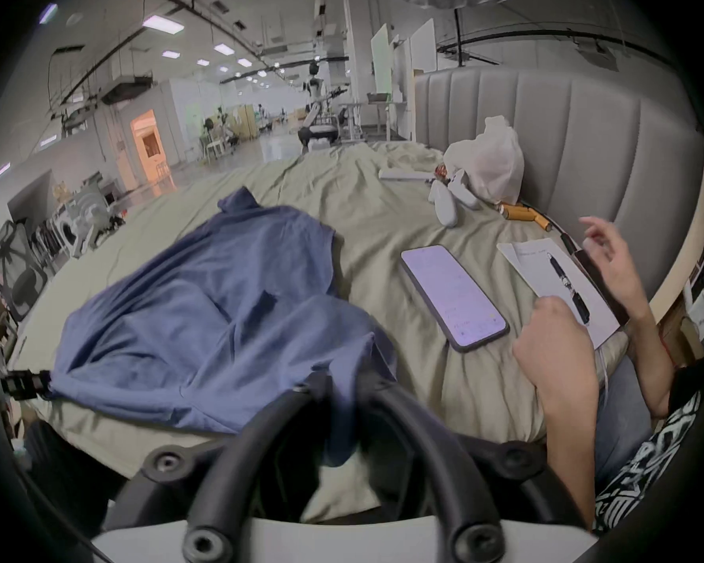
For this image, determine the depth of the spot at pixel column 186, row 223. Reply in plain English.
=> Seen from the camera, the spot at pixel column 186, row 223 lies at a depth of 478 millimeters.
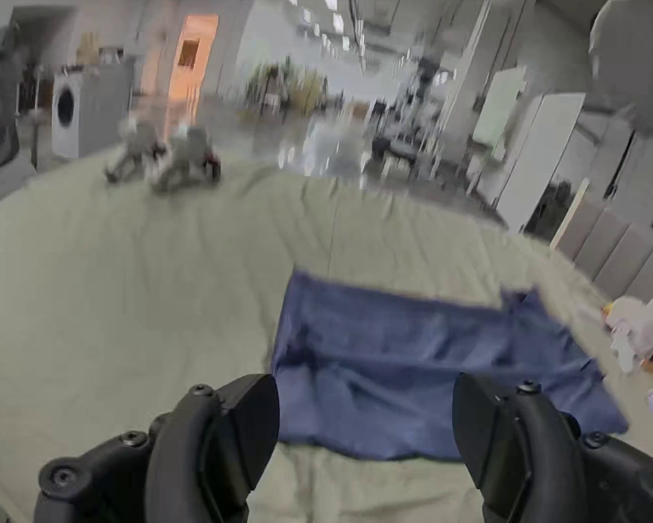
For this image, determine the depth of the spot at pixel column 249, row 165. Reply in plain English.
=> Seen from the camera, the spot at pixel column 249, row 165 lies at a depth of 852 millimeters.
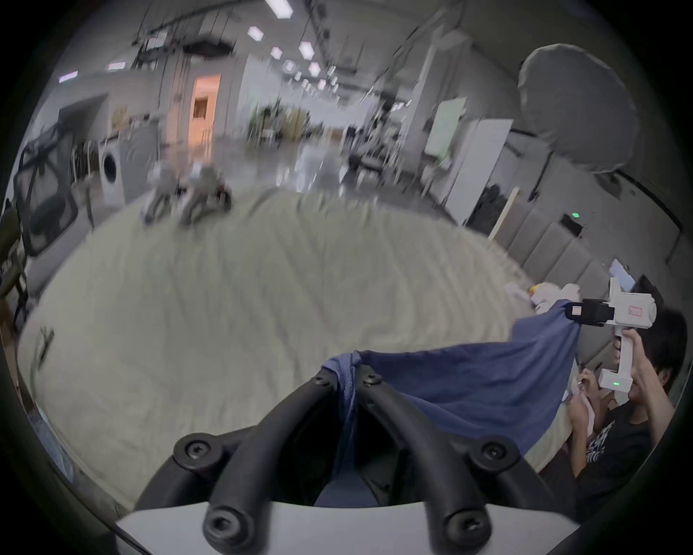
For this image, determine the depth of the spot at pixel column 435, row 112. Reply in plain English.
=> Seen from the camera, the spot at pixel column 435, row 112 lies at a depth of 4029 millimeters.
